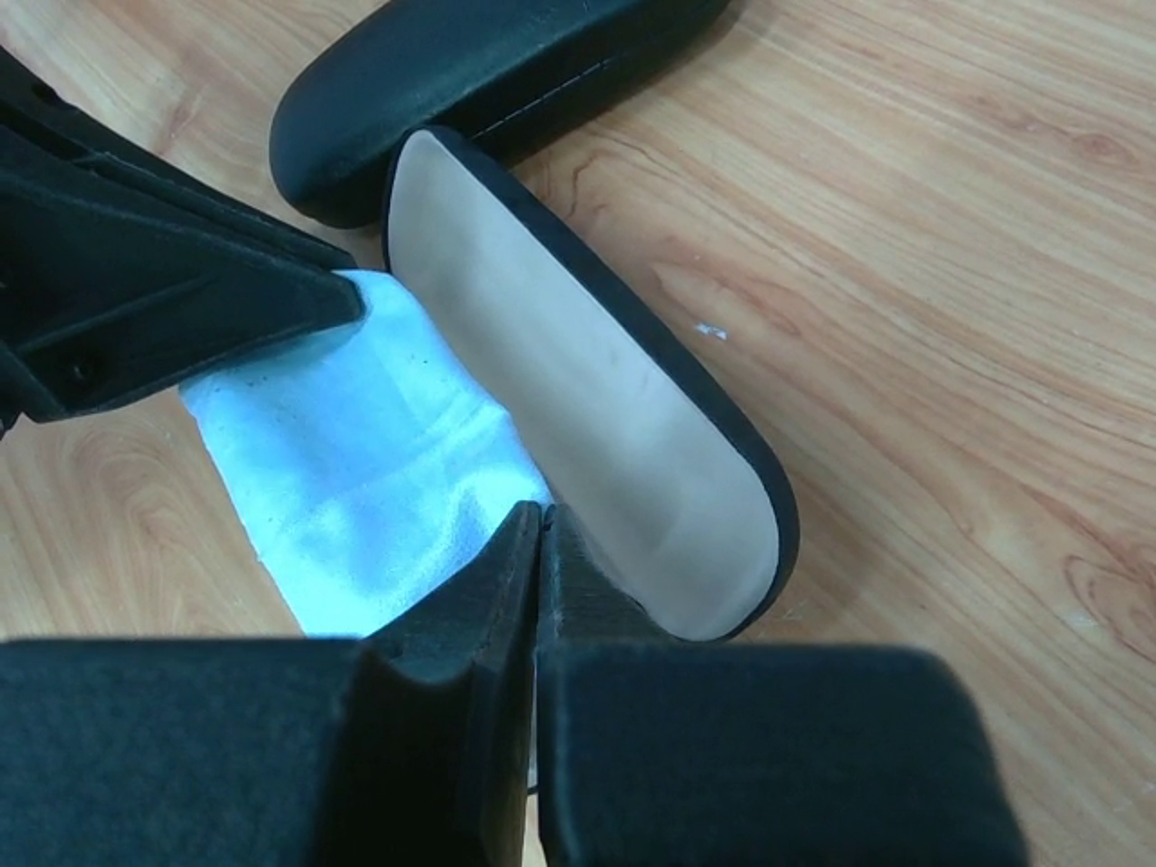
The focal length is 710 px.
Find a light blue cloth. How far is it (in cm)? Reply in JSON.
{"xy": [371, 468], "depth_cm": 17.8}
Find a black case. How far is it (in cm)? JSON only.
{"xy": [508, 73], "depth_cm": 19.6}
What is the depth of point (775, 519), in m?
0.13
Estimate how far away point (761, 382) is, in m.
0.18
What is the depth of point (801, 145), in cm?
19.5
